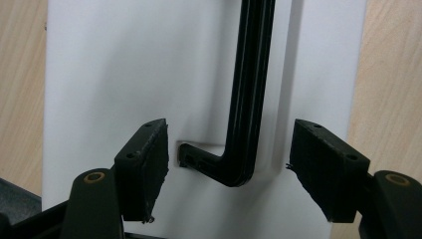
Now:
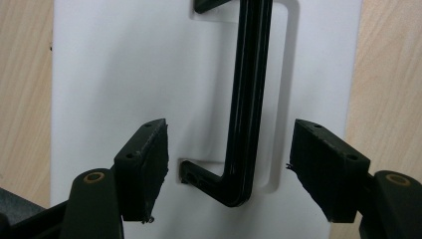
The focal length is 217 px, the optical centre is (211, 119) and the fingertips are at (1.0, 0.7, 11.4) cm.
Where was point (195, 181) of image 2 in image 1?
[194, 163]
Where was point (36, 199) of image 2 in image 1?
[28, 186]
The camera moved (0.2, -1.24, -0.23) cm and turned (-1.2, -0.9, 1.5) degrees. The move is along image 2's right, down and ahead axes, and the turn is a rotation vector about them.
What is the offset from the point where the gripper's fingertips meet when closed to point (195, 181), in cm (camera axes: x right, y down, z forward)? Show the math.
In image 1: (194, 163)
Lens distortion: small
With the camera's turn undone = (194, 163) rotated by (1.2, 0.9, -1.5) degrees = (199, 159)
Shift in y = 159 - 181 = -22 px
Pixels from centre = 159 - 119 = 40 px
Depth = (focal length × move down - pixels from centre × move ahead) / shift = (217 × (-1.24) - 40 × (-0.23)) / (-22) = (-269.08 - (-9.2)) / (-22) = -259.88 / (-22) = 11.8 cm
Right of the camera = (x - centre x) × depth / focal length = (195 - 211) × 11.8 / 217 = -0.9 cm
Down from the camera = (y - centre y) × depth / focal length = (181 - 119) × 11.8 / 217 = 3.4 cm
From the fingertips = (right, down, depth) - fingertips = (-0.9, 3.4, 11.8) - (1.0, 0.7, 11.4) = (-1.9, 2.7, 0.4) cm
Between the fingers? no
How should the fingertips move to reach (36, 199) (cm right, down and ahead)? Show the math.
In image 1: (28, 186)
Lens distortion: small
With the camera's turn undone = (28, 186) rotated by (1.2, 0.9, -1.5) degrees = (37, 185)
Shift in y = 185 - 199 = -14 px
Pixels from centre = 185 - 119 = 66 px
Depth = (focal length × move down - pixels from centre × move ahead) / shift = (217 × (-1.24) - 66 × (-0.23)) / (-14) = (-269.08 - (-15.18)) / (-14) = -253.9 / (-14) = 18.1 cm
Right of the camera ≈ -14.8 cm
Down from the camera ≈ 6.8 cm
From the fingertips = (right, down, depth) - fingertips = (-14.8, 6.8, 18.1) - (1.0, 0.7, 11.4) = (-15.8, 6.1, 6.7) cm
Between the fingers? no
